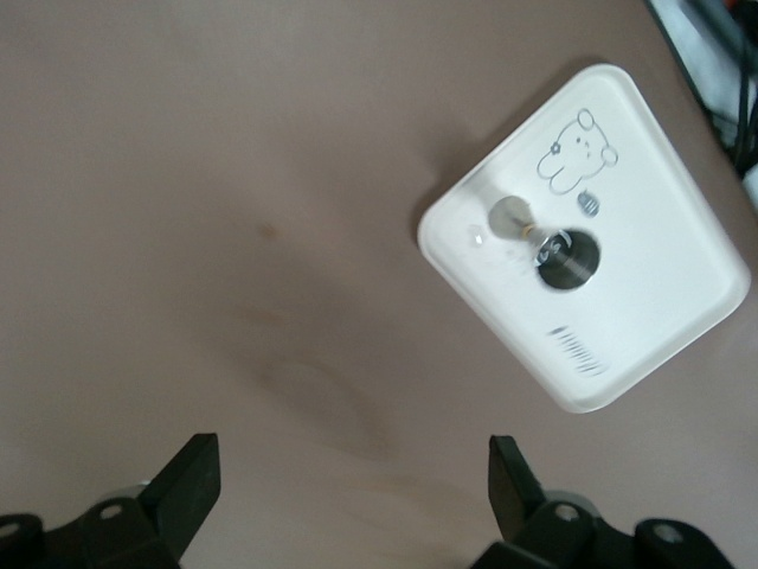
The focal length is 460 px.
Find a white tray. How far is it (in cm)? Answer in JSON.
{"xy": [663, 298], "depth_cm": 47.5}
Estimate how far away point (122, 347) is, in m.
0.43
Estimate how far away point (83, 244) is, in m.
0.39
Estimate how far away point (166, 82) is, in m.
0.35
